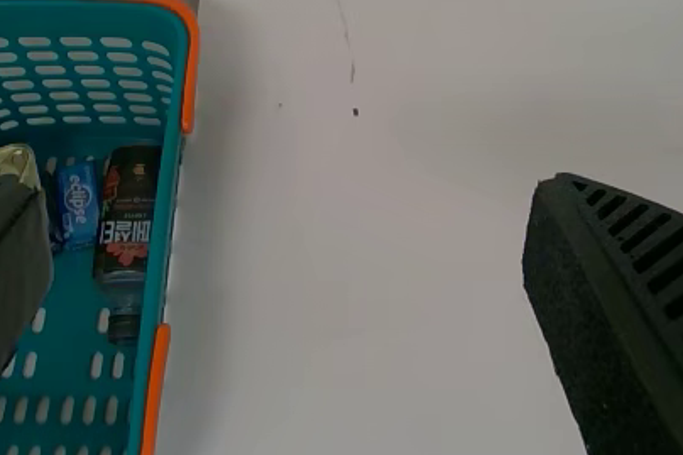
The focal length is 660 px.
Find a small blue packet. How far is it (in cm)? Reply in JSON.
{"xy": [75, 180], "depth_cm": 60.2}
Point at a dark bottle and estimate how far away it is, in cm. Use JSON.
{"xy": [120, 263], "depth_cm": 52.2}
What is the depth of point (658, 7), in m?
0.553
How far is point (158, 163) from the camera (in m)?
0.565
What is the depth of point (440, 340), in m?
0.429
